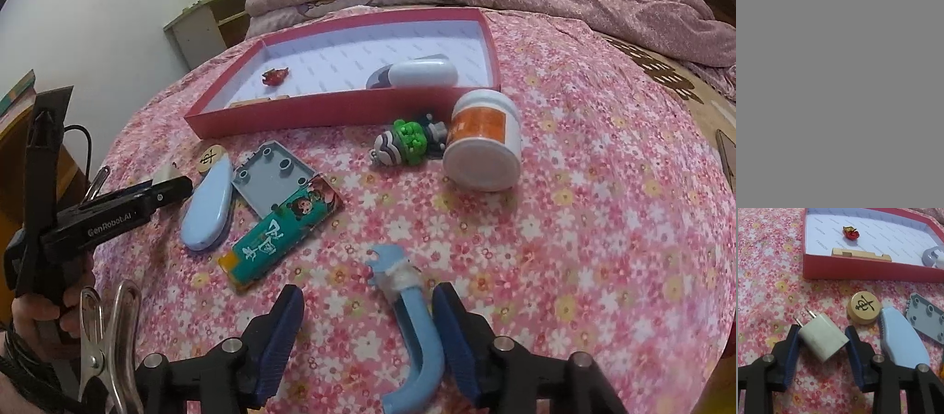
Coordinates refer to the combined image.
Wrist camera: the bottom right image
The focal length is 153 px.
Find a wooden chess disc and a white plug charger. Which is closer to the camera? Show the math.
Wooden chess disc: pixel (864, 307), depth ≈ 13.4 cm
White plug charger: pixel (825, 342), depth ≈ 9.8 cm
Comparison: 9.8 < 13.4
Closer: white plug charger
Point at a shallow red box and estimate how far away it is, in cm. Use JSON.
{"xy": [878, 272], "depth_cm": 15.4}
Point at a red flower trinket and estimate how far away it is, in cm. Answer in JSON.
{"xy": [851, 233], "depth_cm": 20.0}
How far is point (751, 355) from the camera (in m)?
0.109
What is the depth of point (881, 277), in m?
0.163
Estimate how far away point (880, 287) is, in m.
0.162
